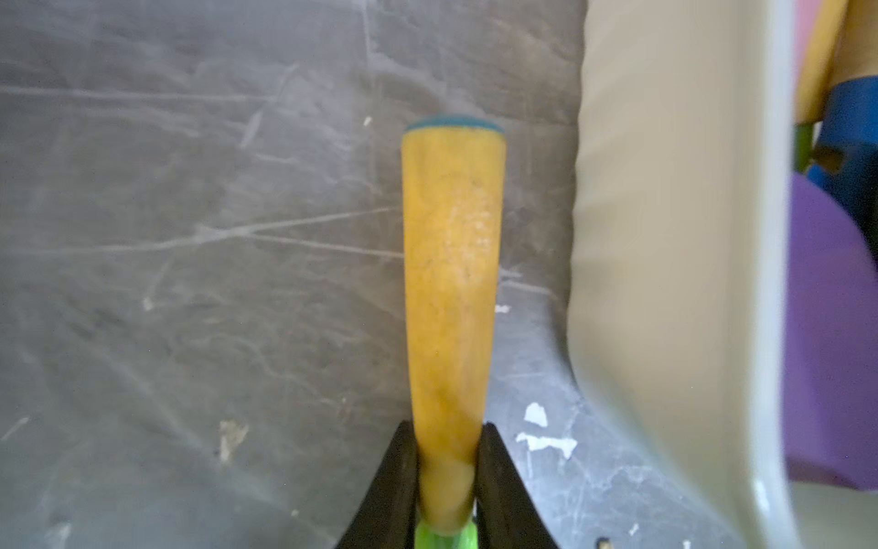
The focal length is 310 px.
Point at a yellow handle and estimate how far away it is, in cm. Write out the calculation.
Position in the image: (446, 393)
Endpoints: (406, 326), (493, 326)
Size in pixels = 493 - 406 = 87 px
Physical size ≈ 2.1 cm
Depth = focal length * physical size / size in pixels = 310 * 2.1 / 87 = 7.5 cm
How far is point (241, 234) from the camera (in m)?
0.088
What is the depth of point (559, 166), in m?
0.111
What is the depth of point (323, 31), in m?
0.094
